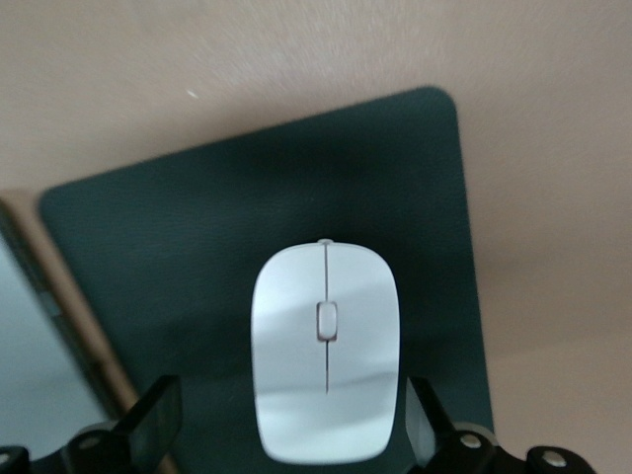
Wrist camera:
**Question:** Give me the depth of point (82, 124).
A: 0.086 meters
B: 0.055 meters
C: 0.134 meters
D: 0.035 meters
**Answer:** C

**Question:** Determine whether point (504, 101) is positioned at a distance of less than 0.2 meters from the camera.
A: Yes
B: No
**Answer:** A

**Question:** Could you work out the distance between point (223, 326) and the white mouse located at (325, 351)?
A: 0.047 meters
B: 0.029 meters
C: 0.077 meters
**Answer:** A

**Question:** Let me check the distance from point (246, 131) to point (573, 304).
A: 0.157 meters
B: 0.047 meters
C: 0.026 meters
D: 0.086 meters
**Answer:** A

**Question:** Which of point (223, 326) and point (246, 131) is the camera farther from?
A: point (223, 326)
B: point (246, 131)
**Answer:** A

**Question:** Does point (494, 247) fall at a range of less than 0.2 meters from the camera?
A: No
B: Yes
**Answer:** B

